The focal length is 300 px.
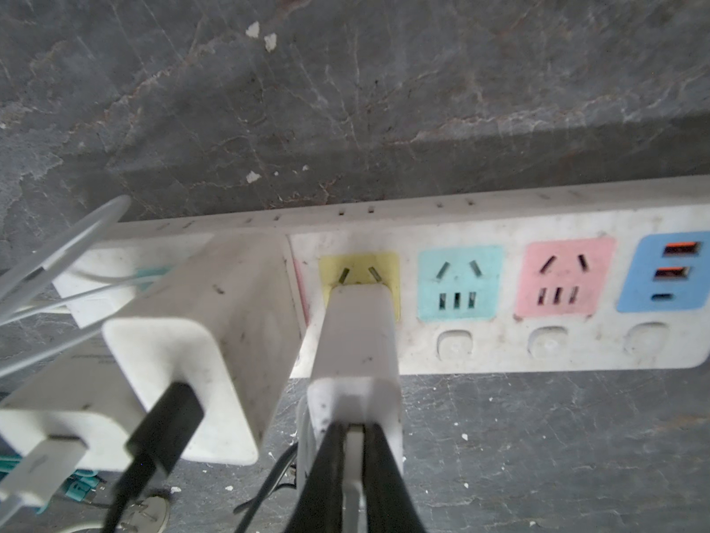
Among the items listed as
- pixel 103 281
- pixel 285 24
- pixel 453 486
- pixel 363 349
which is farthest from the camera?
pixel 453 486

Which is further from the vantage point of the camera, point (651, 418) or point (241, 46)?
point (651, 418)

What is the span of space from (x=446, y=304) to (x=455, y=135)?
0.223ft

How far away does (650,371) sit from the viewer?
17.6cm

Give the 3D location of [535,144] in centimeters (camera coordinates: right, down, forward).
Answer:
(7.7, -4.9, 12.6)

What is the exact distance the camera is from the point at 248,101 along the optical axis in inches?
4.96

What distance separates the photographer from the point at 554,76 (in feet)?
0.378

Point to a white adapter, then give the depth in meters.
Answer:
[357,333], 0.098 meters

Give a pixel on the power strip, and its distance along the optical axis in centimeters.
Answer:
(584, 344), 13.5 centimeters

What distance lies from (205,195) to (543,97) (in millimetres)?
153

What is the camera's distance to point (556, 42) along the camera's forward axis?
4.36 inches

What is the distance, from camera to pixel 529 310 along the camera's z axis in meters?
0.129

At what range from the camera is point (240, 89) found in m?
0.124

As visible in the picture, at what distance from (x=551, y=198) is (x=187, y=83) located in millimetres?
155

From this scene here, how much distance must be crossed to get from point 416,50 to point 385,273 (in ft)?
0.268

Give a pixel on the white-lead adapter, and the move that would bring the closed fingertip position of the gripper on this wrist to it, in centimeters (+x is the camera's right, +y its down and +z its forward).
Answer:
(63,415), offset (-8.3, -1.2, -1.2)

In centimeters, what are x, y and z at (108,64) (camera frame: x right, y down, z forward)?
(-10.0, -7.7, 12.3)

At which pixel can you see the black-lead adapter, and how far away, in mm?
(205, 342), 73 mm

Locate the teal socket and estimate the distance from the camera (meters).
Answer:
(458,284), 0.126 meters

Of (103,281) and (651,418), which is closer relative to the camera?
(103,281)

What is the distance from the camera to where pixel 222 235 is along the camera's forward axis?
4.73 inches

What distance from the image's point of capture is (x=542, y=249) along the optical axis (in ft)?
0.384
